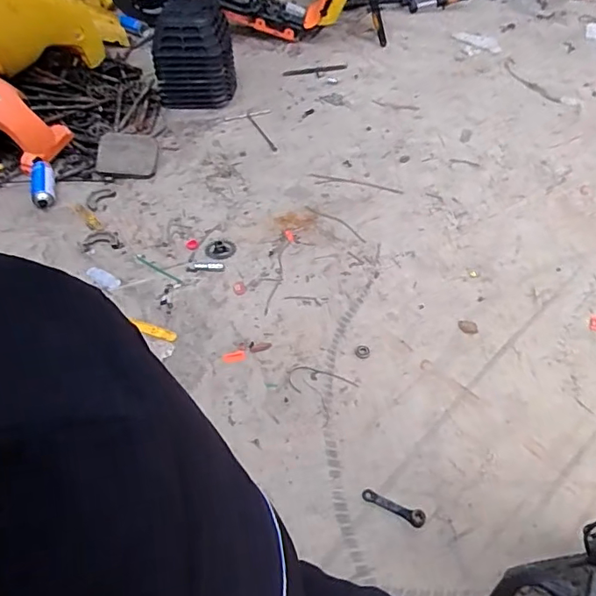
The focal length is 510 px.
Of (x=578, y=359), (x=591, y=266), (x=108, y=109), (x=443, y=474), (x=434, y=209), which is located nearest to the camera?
(x=443, y=474)

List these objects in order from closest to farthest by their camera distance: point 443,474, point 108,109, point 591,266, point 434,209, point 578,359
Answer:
1. point 443,474
2. point 578,359
3. point 591,266
4. point 434,209
5. point 108,109

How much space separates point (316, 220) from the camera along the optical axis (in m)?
1.536

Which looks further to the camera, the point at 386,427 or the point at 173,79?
the point at 173,79

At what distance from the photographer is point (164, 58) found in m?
1.801

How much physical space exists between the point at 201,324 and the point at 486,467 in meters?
0.719

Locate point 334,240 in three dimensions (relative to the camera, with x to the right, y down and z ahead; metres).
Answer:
(0.105, -0.165, 1.475)

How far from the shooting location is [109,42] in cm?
216.9

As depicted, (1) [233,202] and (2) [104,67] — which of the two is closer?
(1) [233,202]

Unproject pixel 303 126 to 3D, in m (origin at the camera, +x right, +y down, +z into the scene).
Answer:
(0.021, -0.631, 1.898)

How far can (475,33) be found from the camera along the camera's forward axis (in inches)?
98.57

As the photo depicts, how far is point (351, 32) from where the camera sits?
8.167ft

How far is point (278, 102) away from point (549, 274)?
3.873 feet

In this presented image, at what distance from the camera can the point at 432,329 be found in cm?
126.8

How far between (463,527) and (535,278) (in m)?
0.733

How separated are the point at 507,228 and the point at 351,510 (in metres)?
0.989

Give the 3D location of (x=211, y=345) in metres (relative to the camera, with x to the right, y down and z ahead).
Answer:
(-0.205, 0.114, 1.221)

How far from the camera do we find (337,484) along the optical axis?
3.294 feet

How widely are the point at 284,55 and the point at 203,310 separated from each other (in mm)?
1458

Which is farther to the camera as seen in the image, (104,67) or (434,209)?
(104,67)

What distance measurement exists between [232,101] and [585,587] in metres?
1.890

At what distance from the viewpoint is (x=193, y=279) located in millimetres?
1365

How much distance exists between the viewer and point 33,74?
67.61 inches
